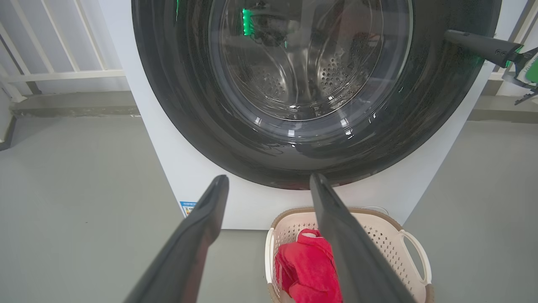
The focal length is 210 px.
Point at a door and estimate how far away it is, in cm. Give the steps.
Location: (176, 105)
Edges: (155, 95), (465, 95)
Span in pixels = 465 - 155 = 310 px
Physical span: about 46.2 cm
Distance = focal length * physical span / span in pixels = 210 * 46.2 / 310 = 31.3 cm
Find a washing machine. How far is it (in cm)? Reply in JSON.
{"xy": [260, 205], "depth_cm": 51.4}
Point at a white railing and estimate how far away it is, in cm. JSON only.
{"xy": [50, 63], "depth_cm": 104.3}
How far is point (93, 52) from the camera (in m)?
1.01
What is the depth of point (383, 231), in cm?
46.1
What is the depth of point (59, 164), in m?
0.86
